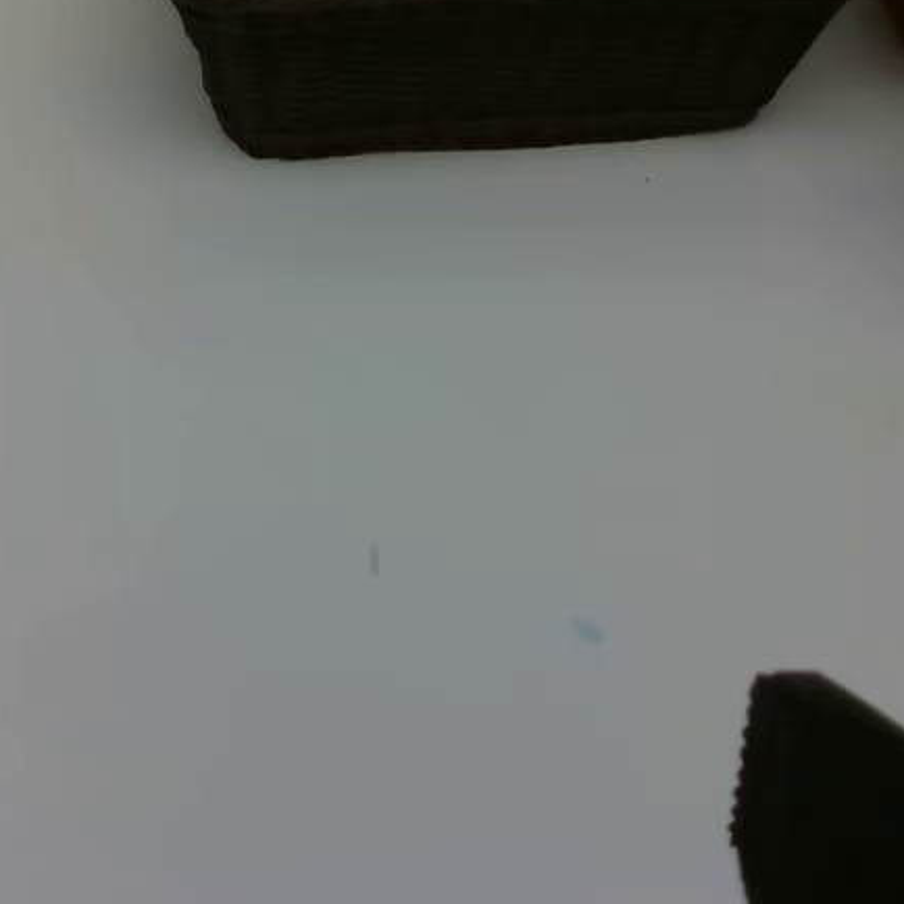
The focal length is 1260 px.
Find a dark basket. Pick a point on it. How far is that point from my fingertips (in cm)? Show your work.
Where the fingertips would meet: at (358, 720), depth ~ 12.4 cm
Dark basket: at (500, 61), depth ~ 49.0 cm
Ahead = object depth - fingertip depth = 49.0 - 12.4 = 36.6 cm
Right of the fingertips ~ 6.5 cm
Down from the fingertips ~ -16.6 cm
Straight-line distance = sqrt(ahead**2 + right**2 + down**2) = sqrt(36.6**2 + 6.5**2 + (-16.6)**2) = 40.7 cm
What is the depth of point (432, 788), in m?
0.380
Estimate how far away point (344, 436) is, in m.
0.452
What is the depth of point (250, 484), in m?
0.438
